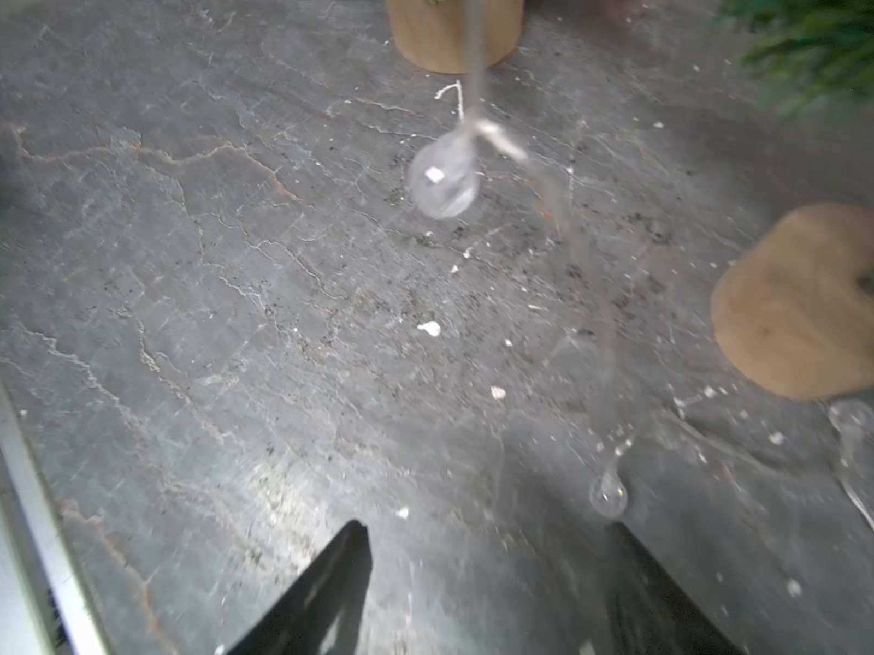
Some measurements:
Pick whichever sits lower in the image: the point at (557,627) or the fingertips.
The point at (557,627)
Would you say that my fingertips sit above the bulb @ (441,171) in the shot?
No
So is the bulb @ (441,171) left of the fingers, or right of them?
Left
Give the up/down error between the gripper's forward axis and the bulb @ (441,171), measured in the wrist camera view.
Up: 65 millimeters
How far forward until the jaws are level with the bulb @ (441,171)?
205 millimeters
